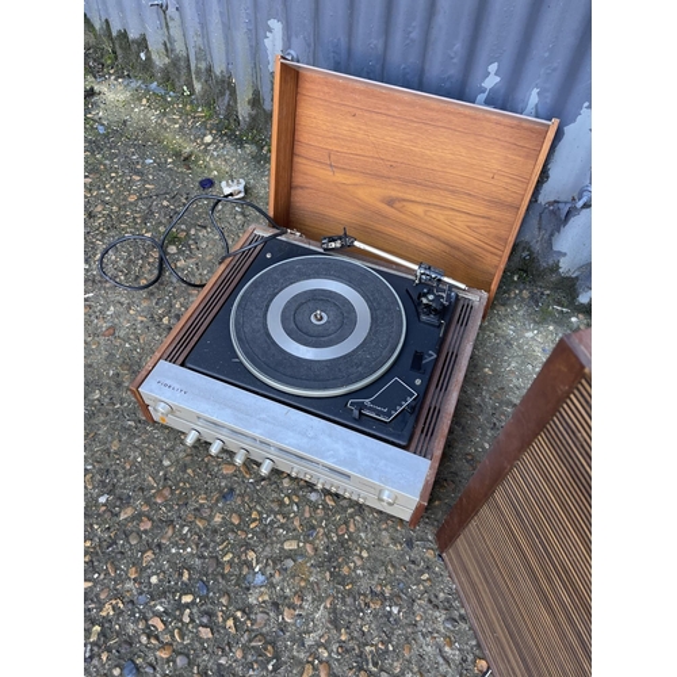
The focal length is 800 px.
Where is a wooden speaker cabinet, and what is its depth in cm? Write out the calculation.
Pixel: (534, 527)
Endpoints: (515, 676), (563, 337)
Size in pixels = √((563 - 515)² + (676 - 337)²) = 342 px
Actual size ≈ 37.6 cm
Depth = focal length × actual size / size in pixels = 800 × 37.6 / 342 = 88.0 cm
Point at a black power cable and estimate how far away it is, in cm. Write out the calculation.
Pixel: (168, 232)
Endpoints: (100, 272), (268, 214)
Size in pixels = √((268 - 100)² + (272 - 214)²) = 178 px
Actual size ≈ 31.8 cm
Depth = focal length × actual size / size in pixels = 800 × 31.8 / 178 = 142.9 cm
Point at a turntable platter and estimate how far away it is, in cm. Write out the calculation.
Pixel: (317, 325)
Endpoints: (230, 326), (405, 325)
Size in pixels = √((405 - 230)² + (326 - 325)²) = 175 px
Actual size ≈ 24.9 cm
Depth = focal length × actual size / size in pixels = 800 × 24.9 / 175 = 113.8 cm
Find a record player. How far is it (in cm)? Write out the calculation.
Pixel: (354, 290)
Endpoints: (260, 473), (447, 99)
Size in pixels = √((447 - 260)² + (473 - 99)²) = 418 px
Actual size ≈ 61.1 cm
Depth = focal length × actual size / size in pixels = 800 × 61.1 / 418 = 116.9 cm
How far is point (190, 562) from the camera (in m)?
1.13
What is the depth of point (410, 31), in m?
1.22
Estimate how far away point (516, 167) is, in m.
1.18
